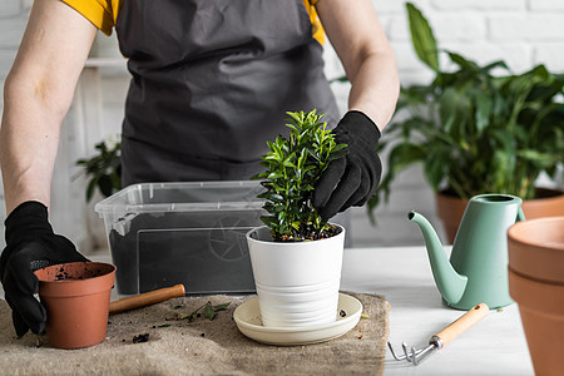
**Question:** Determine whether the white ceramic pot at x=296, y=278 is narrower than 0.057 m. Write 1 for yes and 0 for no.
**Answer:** 0

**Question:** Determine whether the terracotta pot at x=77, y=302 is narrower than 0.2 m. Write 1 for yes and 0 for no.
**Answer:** 1

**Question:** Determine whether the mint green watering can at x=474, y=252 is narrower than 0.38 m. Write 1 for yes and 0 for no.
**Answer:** 1

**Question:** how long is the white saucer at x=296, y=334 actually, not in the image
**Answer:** 0.15 m

